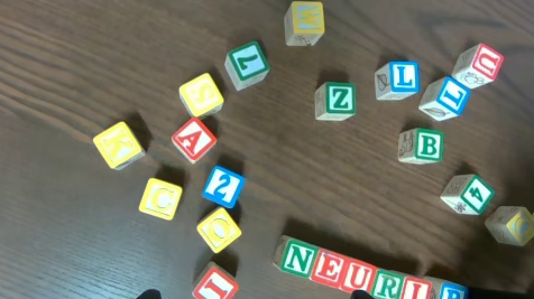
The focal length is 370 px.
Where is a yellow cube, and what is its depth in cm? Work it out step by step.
Position in the image: (218, 229)
Opposite edges: (204, 240), (232, 219)
Size in the image = √((232 − 204)² + (240 − 219)²) = 35 px
True size ≈ 3.0 cm
Depth = focal length × true size / size in the image = 370 × 3.0 / 35 = 31.7 cm
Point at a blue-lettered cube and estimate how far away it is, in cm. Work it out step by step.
Position in the image: (397, 80)
Opposite edges: (395, 61), (398, 98)
Size in the image = √((398 − 395)² + (98 − 61)²) = 37 px
True size ≈ 3.5 cm
Depth = focal length × true size / size in the image = 370 × 3.5 / 37 = 35.0 cm
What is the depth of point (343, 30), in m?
0.376
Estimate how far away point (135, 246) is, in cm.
33.5
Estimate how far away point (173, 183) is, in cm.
34.4
